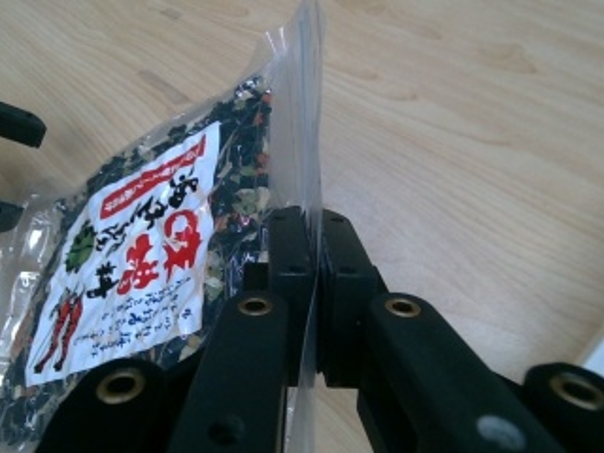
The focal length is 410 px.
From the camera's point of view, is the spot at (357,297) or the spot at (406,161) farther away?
spot at (406,161)
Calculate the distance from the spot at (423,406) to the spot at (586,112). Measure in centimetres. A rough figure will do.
27
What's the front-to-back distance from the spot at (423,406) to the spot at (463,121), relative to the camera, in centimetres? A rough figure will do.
21
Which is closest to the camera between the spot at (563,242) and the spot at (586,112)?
spot at (563,242)
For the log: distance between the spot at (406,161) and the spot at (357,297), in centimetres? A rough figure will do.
19
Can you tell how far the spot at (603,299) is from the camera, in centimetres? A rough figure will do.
20
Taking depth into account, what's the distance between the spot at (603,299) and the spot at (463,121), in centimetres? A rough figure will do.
12
